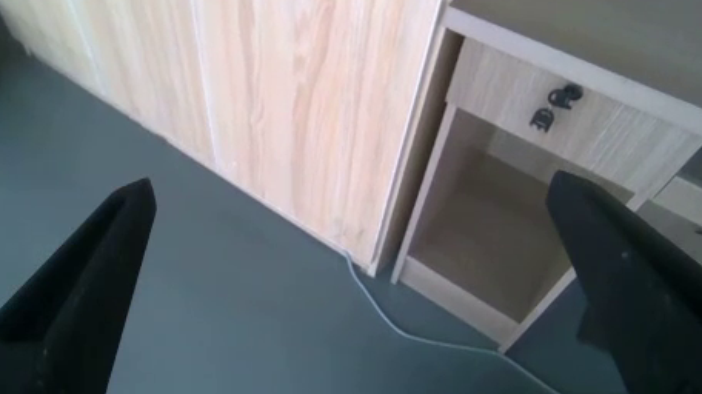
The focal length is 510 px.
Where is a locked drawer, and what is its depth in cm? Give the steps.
Position in the image: (604, 136)
Edges: (456, 70), (667, 164)
Apparent size = sqrt((667 - 456)^2 + (164 - 70)^2) = 231 px
True size ≈ 28.1 cm
Depth = focal length * true size / apparent size = 510 * 28.1 / 231 = 62.0 cm
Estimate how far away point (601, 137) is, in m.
0.638
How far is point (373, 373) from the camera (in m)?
1.090
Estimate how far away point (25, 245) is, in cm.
126.3
